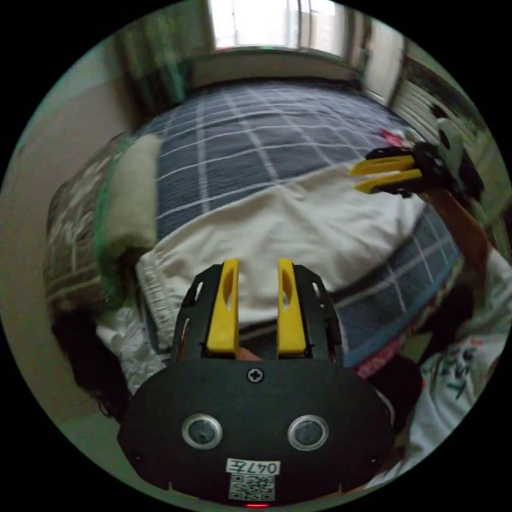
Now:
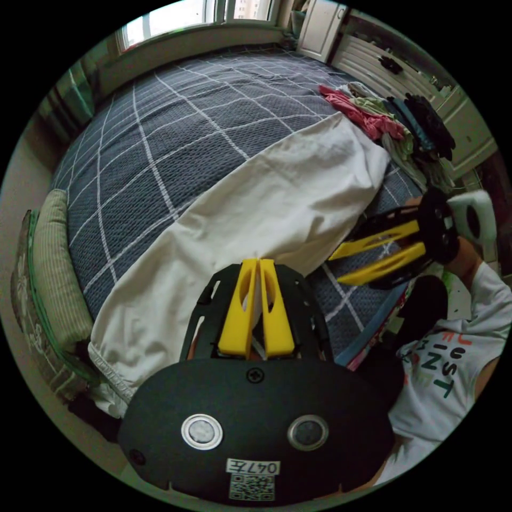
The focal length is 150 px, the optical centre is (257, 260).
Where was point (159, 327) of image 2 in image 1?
[244, 254]
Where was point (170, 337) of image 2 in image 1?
[253, 265]
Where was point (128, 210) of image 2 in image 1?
[233, 170]
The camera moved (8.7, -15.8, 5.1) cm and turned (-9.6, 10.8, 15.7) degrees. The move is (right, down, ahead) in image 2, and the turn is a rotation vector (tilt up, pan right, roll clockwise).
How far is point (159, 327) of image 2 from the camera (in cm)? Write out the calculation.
Same point in image 1: (244, 254)
Lens distortion: too large to triangulate
Depth: about 21.4 cm
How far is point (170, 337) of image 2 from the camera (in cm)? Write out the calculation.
Same point in image 1: (253, 265)
Lens distortion: too large to triangulate
Depth: about 21.2 cm
